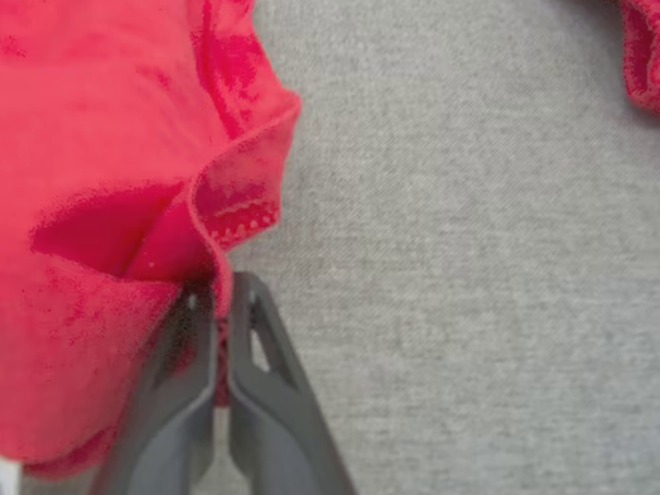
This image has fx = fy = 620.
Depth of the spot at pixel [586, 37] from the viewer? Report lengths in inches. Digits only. 8.6
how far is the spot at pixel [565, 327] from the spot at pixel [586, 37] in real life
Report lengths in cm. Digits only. 11.2
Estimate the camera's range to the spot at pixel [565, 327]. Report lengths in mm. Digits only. 150
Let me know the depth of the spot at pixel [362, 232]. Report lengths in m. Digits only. 0.154
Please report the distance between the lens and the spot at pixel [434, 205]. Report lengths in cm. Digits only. 16.4
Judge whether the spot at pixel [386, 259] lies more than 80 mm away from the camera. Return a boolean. True
